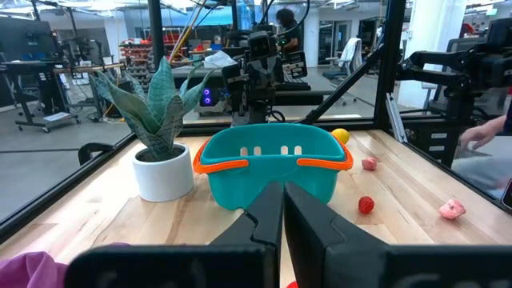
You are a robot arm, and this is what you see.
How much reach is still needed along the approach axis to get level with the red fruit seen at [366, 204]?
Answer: 256 mm
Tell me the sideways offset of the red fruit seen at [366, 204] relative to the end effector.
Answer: right: 160 mm
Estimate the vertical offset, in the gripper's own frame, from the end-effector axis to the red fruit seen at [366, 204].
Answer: down: 169 mm
